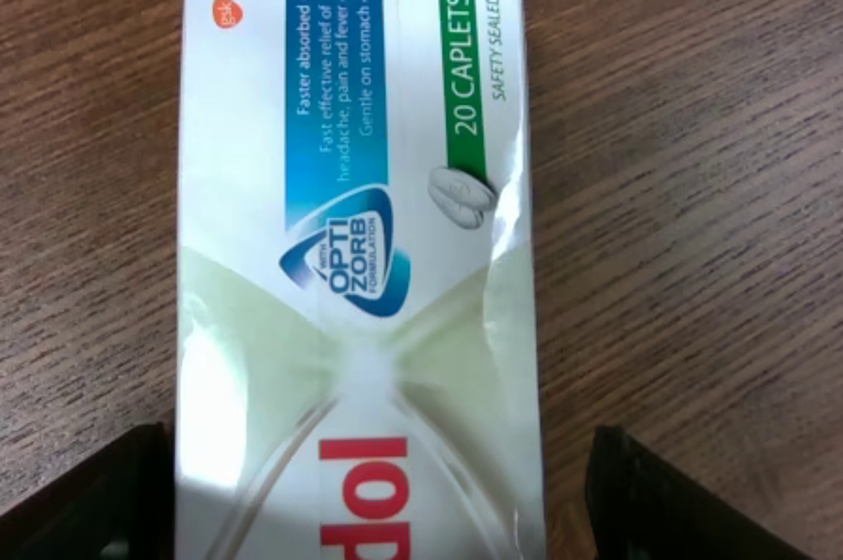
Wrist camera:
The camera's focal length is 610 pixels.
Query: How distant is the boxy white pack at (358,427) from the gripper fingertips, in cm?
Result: 1.8 cm.
